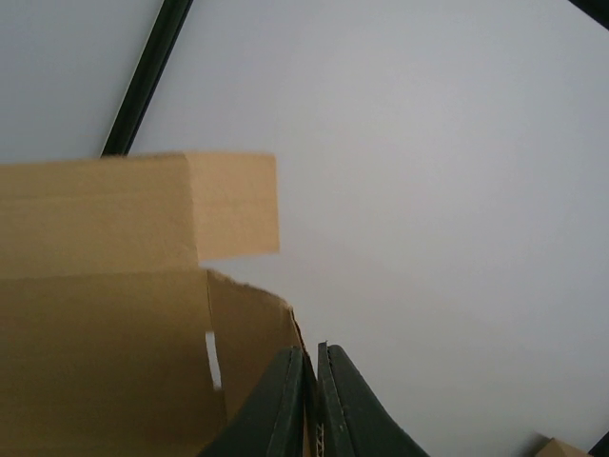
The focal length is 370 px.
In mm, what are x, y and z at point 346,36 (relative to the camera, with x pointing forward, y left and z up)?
(602, -62, 317)

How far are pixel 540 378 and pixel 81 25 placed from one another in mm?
1074

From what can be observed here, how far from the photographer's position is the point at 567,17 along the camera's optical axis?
0.603 m

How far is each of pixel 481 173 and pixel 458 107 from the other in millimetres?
127

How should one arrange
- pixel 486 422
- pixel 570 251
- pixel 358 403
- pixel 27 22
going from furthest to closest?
pixel 486 422 > pixel 570 251 > pixel 27 22 > pixel 358 403

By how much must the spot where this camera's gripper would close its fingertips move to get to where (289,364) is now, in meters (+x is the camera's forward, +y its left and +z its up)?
(-0.014, 0.005, 0.006)

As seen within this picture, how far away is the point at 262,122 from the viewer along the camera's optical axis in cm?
63.6

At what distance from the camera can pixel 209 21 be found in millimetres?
591

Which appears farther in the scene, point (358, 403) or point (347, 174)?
point (347, 174)

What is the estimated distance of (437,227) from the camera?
0.693m

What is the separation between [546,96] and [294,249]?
51.6 centimetres

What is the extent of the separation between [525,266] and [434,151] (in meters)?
0.296

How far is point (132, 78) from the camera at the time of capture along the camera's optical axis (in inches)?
23.33

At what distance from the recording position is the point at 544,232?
70.2 cm

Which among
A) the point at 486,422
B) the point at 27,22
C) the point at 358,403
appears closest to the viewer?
the point at 358,403

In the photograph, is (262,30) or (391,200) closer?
(262,30)

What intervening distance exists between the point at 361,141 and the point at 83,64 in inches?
18.01

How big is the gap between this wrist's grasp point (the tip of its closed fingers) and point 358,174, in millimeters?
591

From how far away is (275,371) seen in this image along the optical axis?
7.7 centimetres

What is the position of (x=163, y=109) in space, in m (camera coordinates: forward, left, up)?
(0.630, 0.247, 0.207)

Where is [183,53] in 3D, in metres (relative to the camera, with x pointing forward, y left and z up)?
(0.603, 0.204, 0.290)

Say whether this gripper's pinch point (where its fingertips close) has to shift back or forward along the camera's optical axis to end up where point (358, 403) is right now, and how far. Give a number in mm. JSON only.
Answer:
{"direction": "back", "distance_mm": 32}

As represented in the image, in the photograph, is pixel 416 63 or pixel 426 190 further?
pixel 426 190

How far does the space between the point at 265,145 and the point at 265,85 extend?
98mm

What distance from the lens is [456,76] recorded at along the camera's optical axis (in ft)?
2.042

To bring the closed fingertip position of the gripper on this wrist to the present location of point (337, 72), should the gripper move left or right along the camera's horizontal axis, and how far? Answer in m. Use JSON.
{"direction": "right", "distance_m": 0.047}

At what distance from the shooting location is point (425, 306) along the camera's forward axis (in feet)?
2.421
